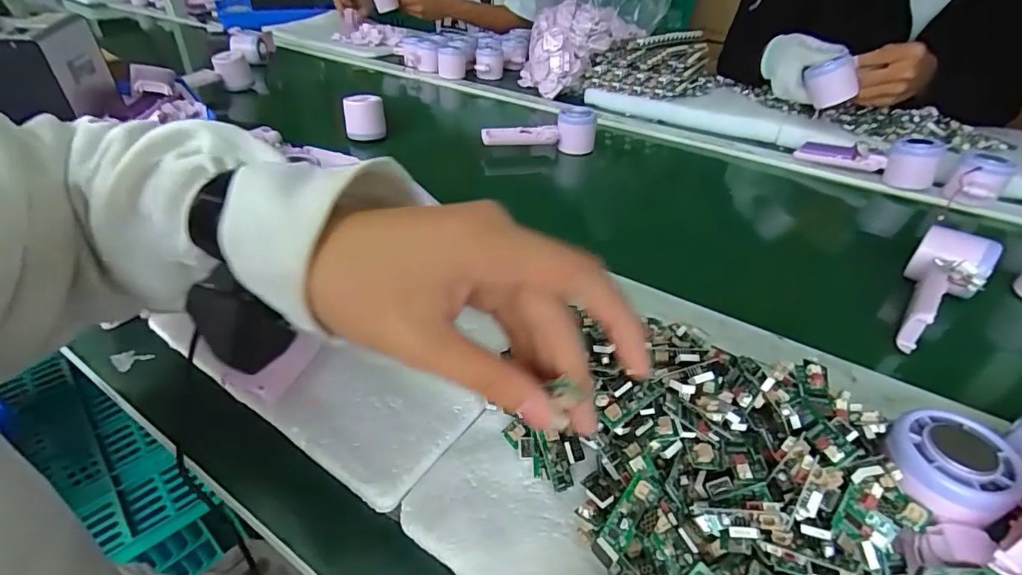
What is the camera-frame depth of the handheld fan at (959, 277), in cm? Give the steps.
Opposite edges: (971, 233), (900, 351)
Real size parallel to the image plane ≈ 11.9 cm
Size in pixels = sqrt((971 - 900)^2 + (351 - 233)^2) = 138 px
Focal length ≈ 490 px
Depth = focal length * real size / size in pixels = 490 * 11.9 / 138 = 42.3 cm
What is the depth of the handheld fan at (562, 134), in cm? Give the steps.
Opposite edges: (481, 129), (595, 141)
Real size parallel to the image plane ≈ 17.0 cm
Size in pixels = sqrt((595 - 481)^2 + (141 - 129)^2) = 115 px
Depth = focal length * real size / size in pixels = 490 * 17.0 / 115 = 72.4 cm
